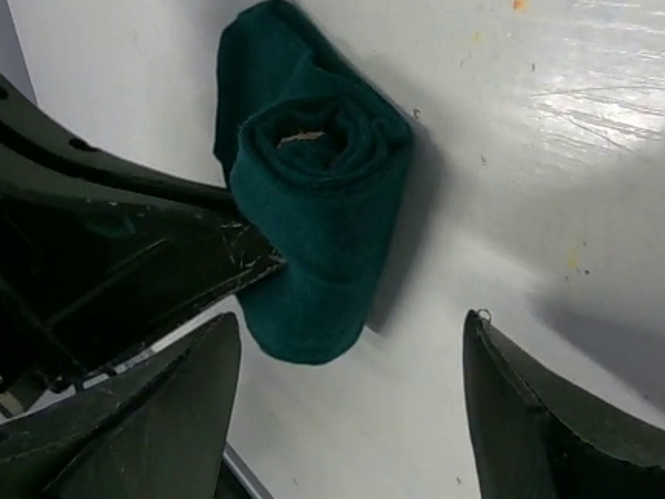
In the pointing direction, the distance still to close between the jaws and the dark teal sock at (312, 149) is 45mm.
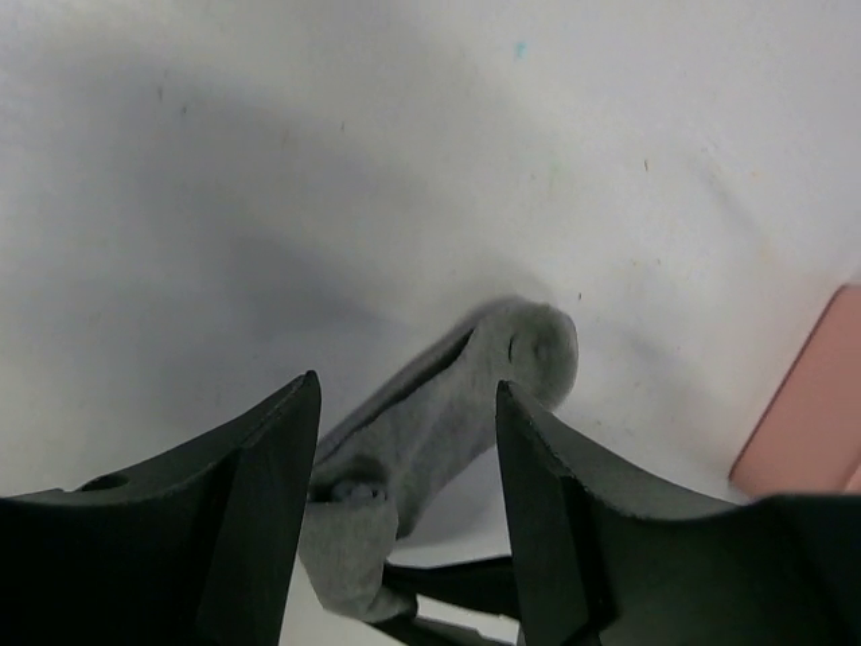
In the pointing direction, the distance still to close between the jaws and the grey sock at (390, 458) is 31mm.
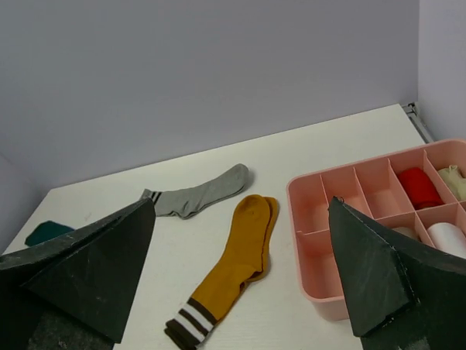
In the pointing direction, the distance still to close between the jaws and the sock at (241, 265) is 132mm.
